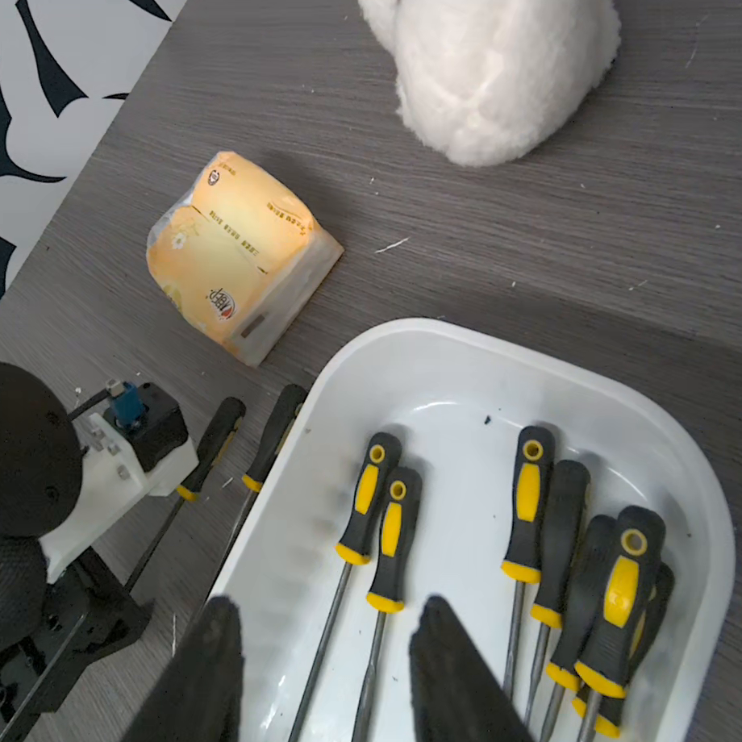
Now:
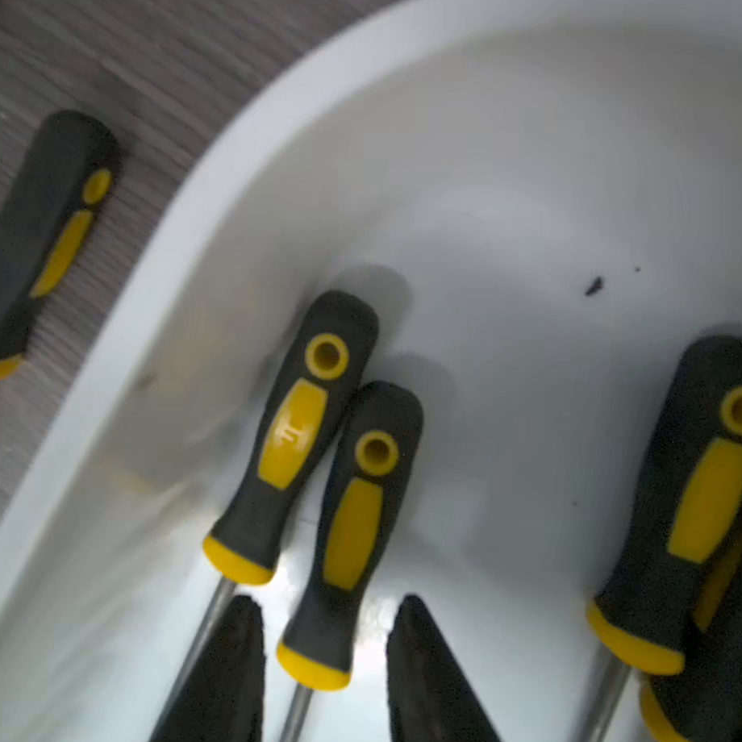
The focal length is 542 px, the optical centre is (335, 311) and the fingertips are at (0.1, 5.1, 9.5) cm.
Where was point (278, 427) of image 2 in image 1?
[360, 487]
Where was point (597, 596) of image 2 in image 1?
[505, 554]
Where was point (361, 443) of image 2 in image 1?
[392, 487]
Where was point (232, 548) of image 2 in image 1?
[349, 547]
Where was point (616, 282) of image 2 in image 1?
[495, 417]
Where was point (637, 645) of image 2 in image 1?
[519, 569]
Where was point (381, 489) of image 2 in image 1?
[401, 506]
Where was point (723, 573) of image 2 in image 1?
[542, 524]
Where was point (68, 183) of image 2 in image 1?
[288, 410]
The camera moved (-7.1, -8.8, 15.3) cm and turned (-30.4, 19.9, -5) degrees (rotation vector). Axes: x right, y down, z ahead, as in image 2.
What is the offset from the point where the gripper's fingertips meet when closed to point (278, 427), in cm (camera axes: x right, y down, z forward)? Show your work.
In image 1: (360, 487)
Lens distortion: small, but non-square pixels can throw off triangulation
Estimated depth ~ 10.5 cm
Right of the camera = (x - centre x) * depth / focal length = (278 - 335) * 10.5 / 542 = -1.1 cm
Down from the camera = (y - centre y) * depth / focal length = (427 - 311) * 10.5 / 542 = 2.2 cm
From the fingertips = (right, down, depth) - fingertips = (-1.1, 2.2, 10.5) - (0.1, 5.1, 9.5) = (-1.2, -2.9, 1.0) cm
If I closed now, would that point be between the fingertips? no
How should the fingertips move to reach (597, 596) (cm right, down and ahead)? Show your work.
In image 1: (505, 554)
Lens distortion: small
With the camera's turn undone = (505, 554) rotated by (30.4, -19.9, 5) degrees = (295, 250)
Disparity in y = 250 - 596 = -346 px
Pixels from centre = 250 - 311 = -61 px
Depth = (focal length * move down - pixels from centre * move ahead) / disparity = (542 * (-8.8) - (-61) * 15.3) / (-346) = (-4769.6 - (-933.3)) / (-346) = -3836.3 / (-346) = 11.1 cm
Right of the camera ~ 5.4 cm
Down from the camera ~ 5.4 cm
From the fingertips = (right, down, depth) - fingertips = (5.4, 5.4, 11.1) - (0.1, 5.1, 9.5) = (5.3, 0.3, 1.6) cm
If I closed now, would that point be between the fingertips? no
